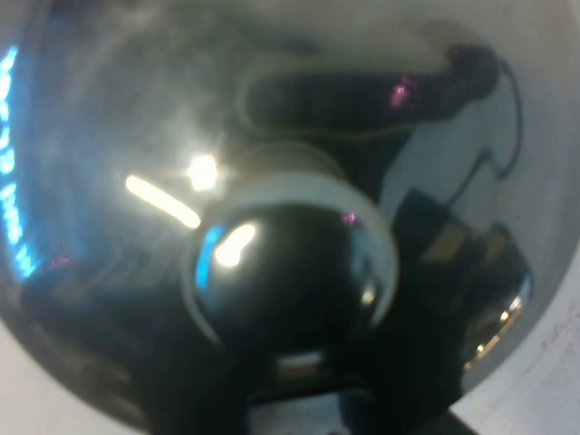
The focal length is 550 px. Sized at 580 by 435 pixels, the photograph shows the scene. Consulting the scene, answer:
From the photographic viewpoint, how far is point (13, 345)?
156mm

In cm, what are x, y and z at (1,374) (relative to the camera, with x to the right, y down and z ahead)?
(-8.2, 4.4, 15.7)

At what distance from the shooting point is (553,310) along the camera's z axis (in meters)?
0.178

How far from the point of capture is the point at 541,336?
7.04 inches

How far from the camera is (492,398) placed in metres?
0.180

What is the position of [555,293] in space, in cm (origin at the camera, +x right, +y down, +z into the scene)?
(8.4, 2.4, 17.7)

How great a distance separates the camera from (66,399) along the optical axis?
0.525 ft

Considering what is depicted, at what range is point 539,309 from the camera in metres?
0.177

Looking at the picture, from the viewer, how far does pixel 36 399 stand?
0.159 m

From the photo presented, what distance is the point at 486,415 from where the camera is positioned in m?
0.180

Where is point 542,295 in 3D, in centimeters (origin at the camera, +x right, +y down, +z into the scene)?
(7.9, 2.5, 17.7)

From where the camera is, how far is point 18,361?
0.157 metres
